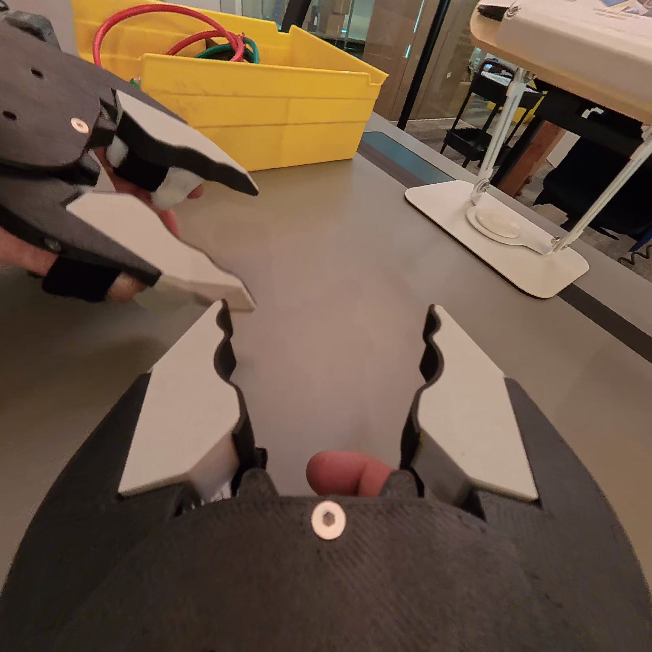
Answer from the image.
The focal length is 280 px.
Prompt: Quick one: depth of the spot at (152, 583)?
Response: 4 centimeters

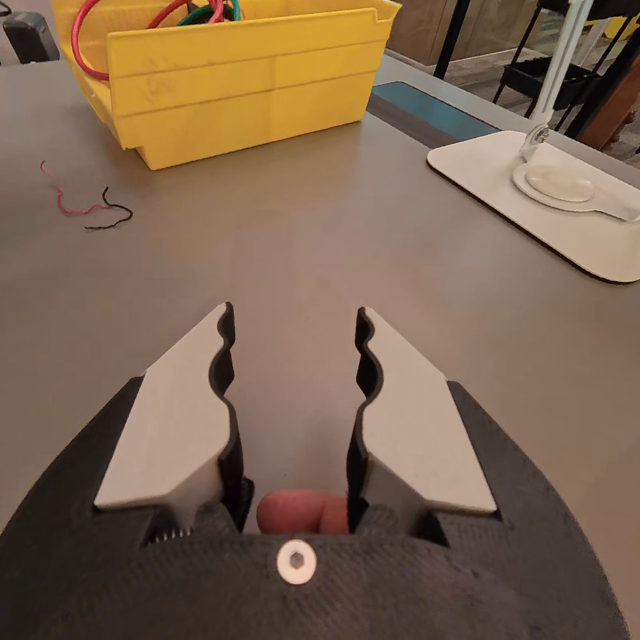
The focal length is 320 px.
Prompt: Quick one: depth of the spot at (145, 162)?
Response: 31 centimeters

